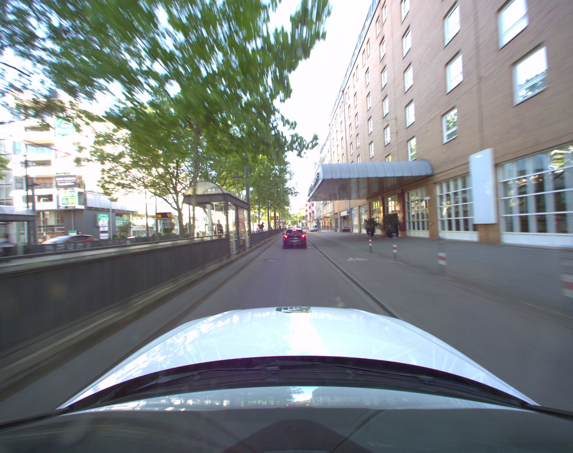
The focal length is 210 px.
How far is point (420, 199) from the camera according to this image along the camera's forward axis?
16.2 m

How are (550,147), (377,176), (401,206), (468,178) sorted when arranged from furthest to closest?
(401,206) → (377,176) → (468,178) → (550,147)

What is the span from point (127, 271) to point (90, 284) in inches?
23.4

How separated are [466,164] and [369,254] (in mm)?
7424

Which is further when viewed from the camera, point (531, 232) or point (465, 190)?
point (465, 190)

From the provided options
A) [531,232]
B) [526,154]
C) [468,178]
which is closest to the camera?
[526,154]

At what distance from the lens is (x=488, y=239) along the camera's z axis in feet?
34.5

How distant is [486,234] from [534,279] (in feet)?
23.9

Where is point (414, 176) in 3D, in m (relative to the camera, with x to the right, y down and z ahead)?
(8.38, -3.23, 14.52)

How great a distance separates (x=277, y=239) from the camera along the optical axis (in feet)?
86.1

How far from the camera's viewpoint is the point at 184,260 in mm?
5073

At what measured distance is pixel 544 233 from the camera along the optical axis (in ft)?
27.5

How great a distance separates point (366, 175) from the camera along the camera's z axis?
46.6 feet

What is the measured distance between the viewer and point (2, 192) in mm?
46730

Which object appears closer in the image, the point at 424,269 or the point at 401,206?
the point at 424,269

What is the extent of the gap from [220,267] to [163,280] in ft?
9.01

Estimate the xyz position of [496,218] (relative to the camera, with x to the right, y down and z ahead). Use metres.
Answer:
(9.72, -0.31, 10.09)

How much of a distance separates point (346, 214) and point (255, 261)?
95.8ft

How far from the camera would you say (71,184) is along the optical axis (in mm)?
38249

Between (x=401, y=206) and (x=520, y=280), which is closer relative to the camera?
(x=520, y=280)

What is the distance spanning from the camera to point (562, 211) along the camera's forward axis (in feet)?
25.6

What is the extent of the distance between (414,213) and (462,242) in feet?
19.4

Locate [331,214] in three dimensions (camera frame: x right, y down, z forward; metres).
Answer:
(8.97, -2.42, 46.78)
